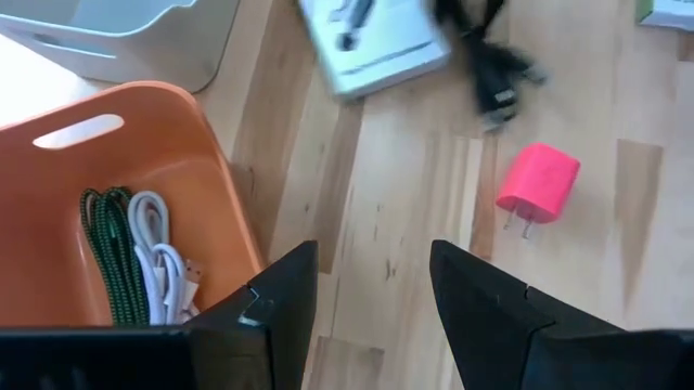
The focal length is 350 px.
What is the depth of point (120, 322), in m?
0.22
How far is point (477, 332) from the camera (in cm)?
7.7
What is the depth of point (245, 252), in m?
0.24
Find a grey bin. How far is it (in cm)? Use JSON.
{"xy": [121, 41], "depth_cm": 18.9}
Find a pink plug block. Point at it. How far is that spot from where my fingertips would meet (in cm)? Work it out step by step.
Where the fingertips would meet: at (382, 259), depth ≈ 11.0 cm
Pink plug block: at (538, 184), depth ≈ 21.4 cm
Ahead = object depth − fingertip depth = 21.4 − 11.0 = 10.4 cm
Right of the fingertips ≈ 10.5 cm
Down from the fingertips ≈ -2.7 cm
Straight-line distance = √(ahead² + right² + down²) = √(10.4² + 10.5² + (-2.7)²) = 15.0 cm
